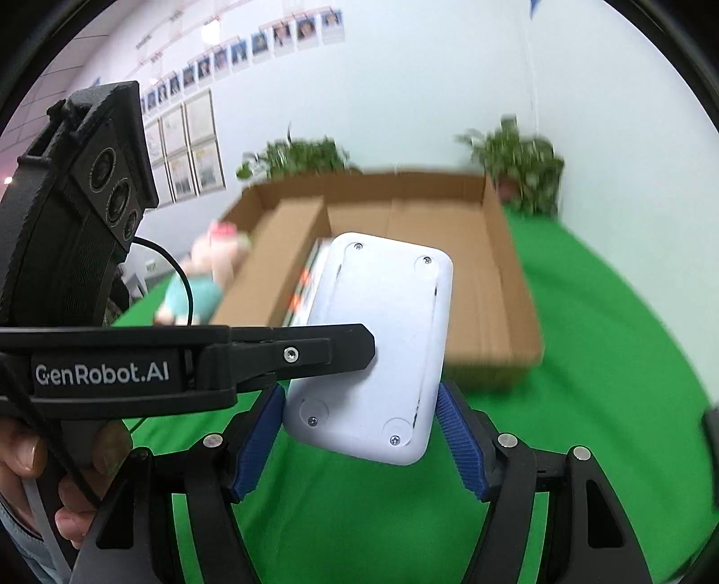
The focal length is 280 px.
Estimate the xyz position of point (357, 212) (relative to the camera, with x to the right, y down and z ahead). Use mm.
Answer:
(-6, -183, 488)

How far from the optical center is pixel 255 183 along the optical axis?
492mm

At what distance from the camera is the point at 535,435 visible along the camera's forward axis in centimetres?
21.3

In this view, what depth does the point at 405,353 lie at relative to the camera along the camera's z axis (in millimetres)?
117

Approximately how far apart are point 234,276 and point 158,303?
0.335 meters

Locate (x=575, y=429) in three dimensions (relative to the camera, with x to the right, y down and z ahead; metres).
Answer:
(0.223, 0.122, 0.203)

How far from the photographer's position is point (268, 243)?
1.199ft

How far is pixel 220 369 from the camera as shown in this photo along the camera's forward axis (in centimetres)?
6.5

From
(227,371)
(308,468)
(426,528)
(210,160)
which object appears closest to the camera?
(227,371)

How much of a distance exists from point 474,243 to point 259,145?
128.8 cm

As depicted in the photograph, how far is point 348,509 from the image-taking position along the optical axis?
0.605 ft

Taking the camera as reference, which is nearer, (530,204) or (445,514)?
(445,514)

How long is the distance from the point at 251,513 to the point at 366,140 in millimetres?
1319

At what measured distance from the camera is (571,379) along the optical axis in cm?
25.4

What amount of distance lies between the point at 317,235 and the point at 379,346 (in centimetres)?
32.1

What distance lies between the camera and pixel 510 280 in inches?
12.17

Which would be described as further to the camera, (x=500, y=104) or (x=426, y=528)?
(x=500, y=104)

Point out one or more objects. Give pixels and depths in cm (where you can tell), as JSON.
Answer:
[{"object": "plush toy", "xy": [202, 278], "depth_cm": 30.5}, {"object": "box", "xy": [476, 287], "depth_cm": 34.7}, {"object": "green cloth", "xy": [607, 360]}]
